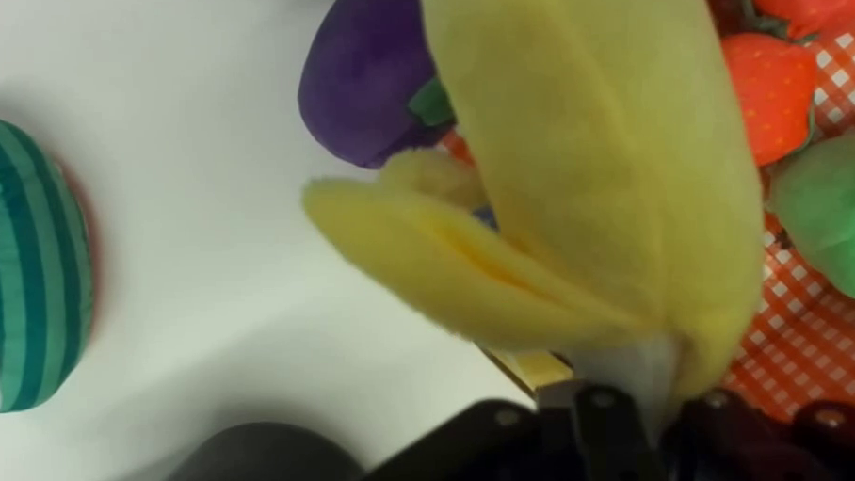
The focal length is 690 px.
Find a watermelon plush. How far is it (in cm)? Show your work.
Location: (19, 232)
Endpoints: (7, 122), (35, 405)
Apparent span = sqrt((35 - 7)^2 + (405 - 122)^2) = 284 px
Physical span: about 12.6 cm
Distance from the camera = focal length * physical span / apparent span = 690 * 12.6 / 284 = 30.6 cm
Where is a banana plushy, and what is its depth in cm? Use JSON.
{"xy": [609, 279], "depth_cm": 12.5}
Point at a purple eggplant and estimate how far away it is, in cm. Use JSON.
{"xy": [370, 93], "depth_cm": 24.5}
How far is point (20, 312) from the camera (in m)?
0.287
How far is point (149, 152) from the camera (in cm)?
31.6
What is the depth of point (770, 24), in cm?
25.1
